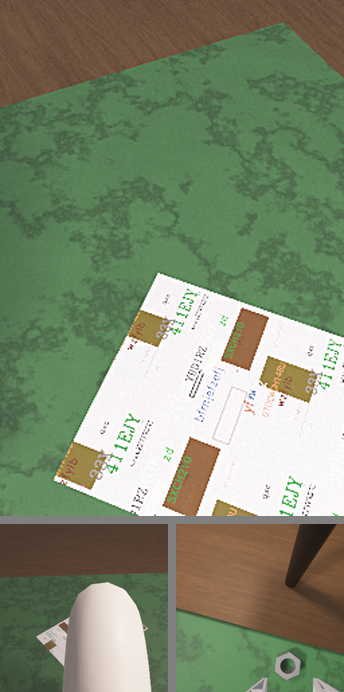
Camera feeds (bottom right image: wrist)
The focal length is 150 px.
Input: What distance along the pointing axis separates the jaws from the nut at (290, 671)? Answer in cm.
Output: The nut at (290, 671): 8.8 cm.
